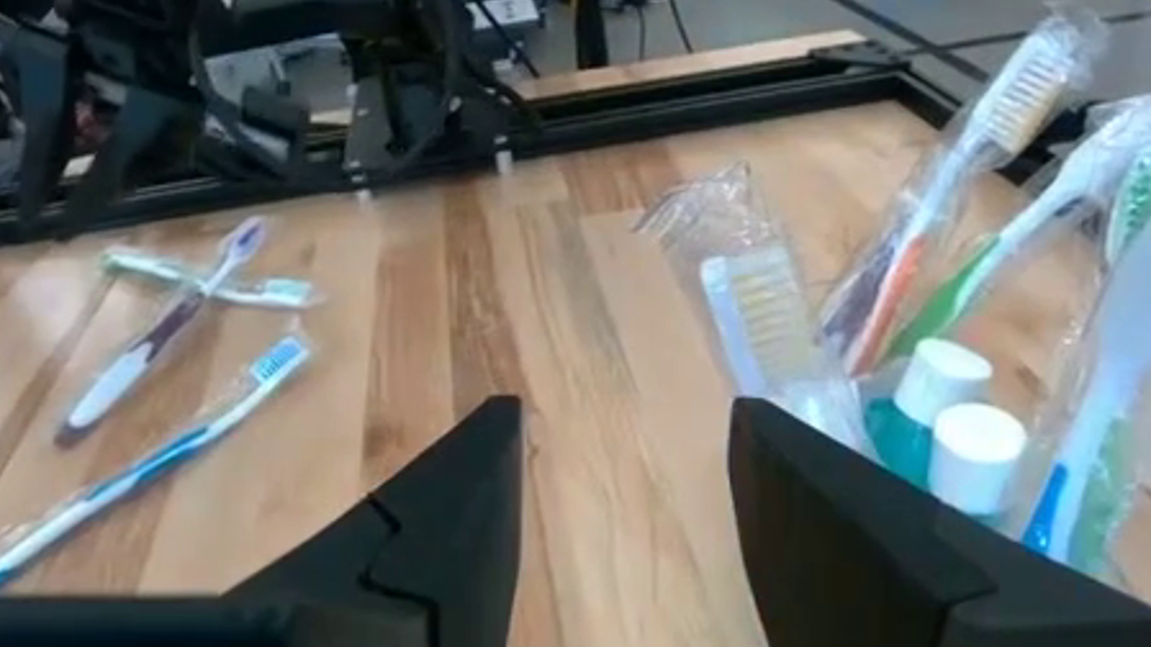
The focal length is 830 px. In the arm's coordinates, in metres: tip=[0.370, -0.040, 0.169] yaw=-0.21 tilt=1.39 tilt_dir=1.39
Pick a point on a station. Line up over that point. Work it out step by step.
Station: at (1021, 337)
Going straight down, the gripper lands: below the image
Offset right in the image ≈ 0.196 m
Offset up in the image ≈ 0.246 m
Image right, in the arm's axes = (cos(yaw), sin(yaw)) = (cos(-0.21), sin(-0.21)) = (0.978, -0.208)
Image up, in the arm's axes = (-sin(yaw), cos(yaw)) = (0.208, 0.978)
Move = offset right × image right + offset up × image up = 0.196 × (0.978, -0.208) + 0.246 × (0.208, 0.978) = (0.243, 0.200) m
New position = tip + move = (0.370, -0.040) + (0.243, 0.200) = (0.613, 0.160) m
Length of the move = √(0.243² + 0.200²) = 0.315 m
Lined up already (within 0.02 m)? 0.315 ≥ 0.02, so no
